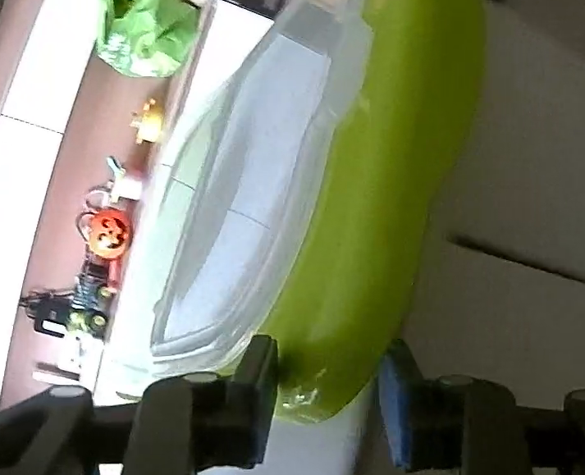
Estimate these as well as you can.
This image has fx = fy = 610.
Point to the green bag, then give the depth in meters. (146,26), 1.78 meters
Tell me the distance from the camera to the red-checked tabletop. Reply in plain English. There isn't a red-checked tabletop in this view.
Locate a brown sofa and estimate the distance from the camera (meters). I don't see a brown sofa.
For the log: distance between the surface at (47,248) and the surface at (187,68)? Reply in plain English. Roughly 0.78 meters.
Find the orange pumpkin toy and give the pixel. (109,230)
